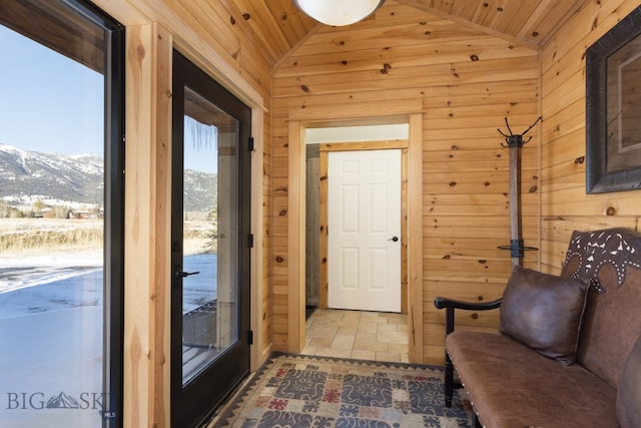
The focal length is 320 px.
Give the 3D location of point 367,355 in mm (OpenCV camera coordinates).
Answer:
(391, 1186, 2680)

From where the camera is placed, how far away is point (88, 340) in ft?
4.11

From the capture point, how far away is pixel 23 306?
0.99 meters

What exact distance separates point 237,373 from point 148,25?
2084 millimetres

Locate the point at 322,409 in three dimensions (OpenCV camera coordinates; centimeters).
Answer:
(1, 117, 191)

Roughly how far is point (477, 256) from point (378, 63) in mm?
1717

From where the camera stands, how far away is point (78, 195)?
1.20 m

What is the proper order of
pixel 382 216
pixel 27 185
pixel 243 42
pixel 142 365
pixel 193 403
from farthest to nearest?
pixel 382 216 > pixel 243 42 > pixel 193 403 > pixel 142 365 > pixel 27 185

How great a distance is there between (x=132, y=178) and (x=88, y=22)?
2.00ft

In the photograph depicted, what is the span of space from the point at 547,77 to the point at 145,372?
119 inches

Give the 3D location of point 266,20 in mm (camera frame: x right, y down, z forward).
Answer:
(-386, -1394, 2301)

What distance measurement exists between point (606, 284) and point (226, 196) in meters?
2.09

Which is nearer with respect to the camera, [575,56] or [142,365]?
[142,365]

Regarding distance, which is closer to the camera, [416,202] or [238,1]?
[238,1]

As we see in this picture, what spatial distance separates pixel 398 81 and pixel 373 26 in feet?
1.68

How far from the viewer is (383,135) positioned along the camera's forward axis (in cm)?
390

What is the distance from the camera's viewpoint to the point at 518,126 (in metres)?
2.39

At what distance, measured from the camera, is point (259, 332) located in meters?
2.46

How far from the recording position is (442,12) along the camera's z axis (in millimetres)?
2496

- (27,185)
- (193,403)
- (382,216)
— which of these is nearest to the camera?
(27,185)

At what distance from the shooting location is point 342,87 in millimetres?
2658

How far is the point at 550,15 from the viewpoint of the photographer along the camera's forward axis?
210 cm

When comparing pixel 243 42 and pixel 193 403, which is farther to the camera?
pixel 243 42
